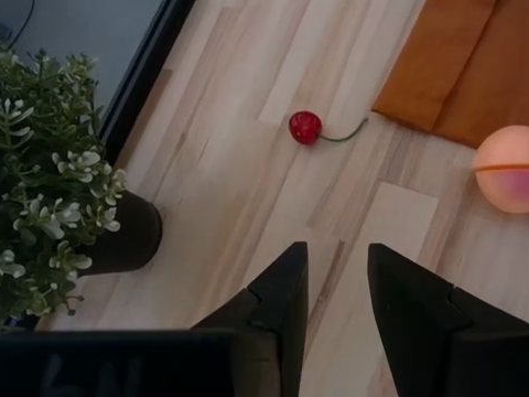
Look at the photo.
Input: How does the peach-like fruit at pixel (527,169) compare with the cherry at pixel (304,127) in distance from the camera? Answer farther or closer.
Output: closer
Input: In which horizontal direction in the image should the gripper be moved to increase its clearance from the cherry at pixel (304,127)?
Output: right
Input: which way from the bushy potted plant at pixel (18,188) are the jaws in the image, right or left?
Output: right
